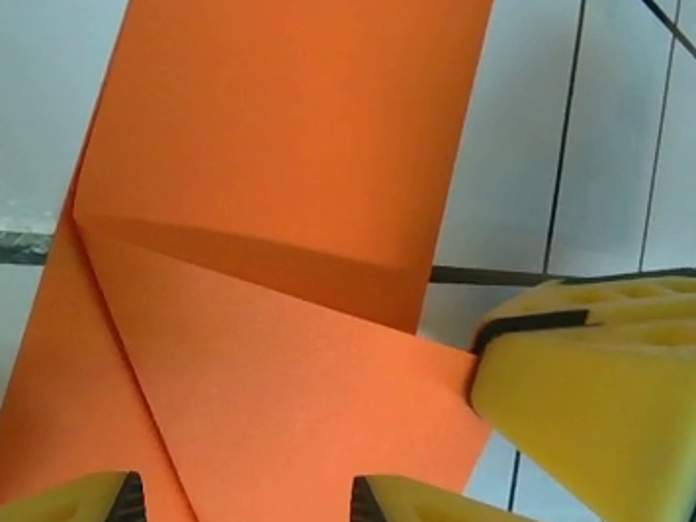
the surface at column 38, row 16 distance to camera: 9 centimetres
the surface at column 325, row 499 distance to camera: 15 centimetres
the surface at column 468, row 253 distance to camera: 19 centimetres
